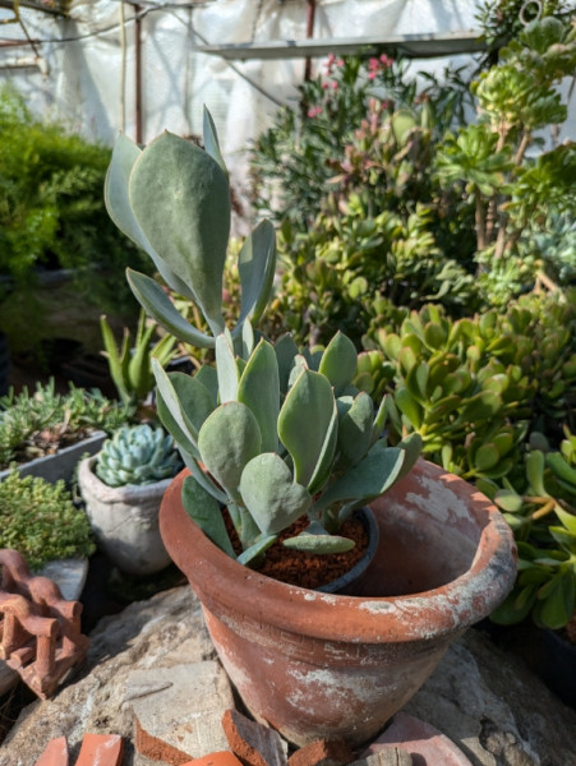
Q1. What width must the gripper clear to close on the rock @ <175, 713>?
a: 15.9 cm
b: 8.5 cm
c: 2.4 cm
d: 4.6 cm
A1. b

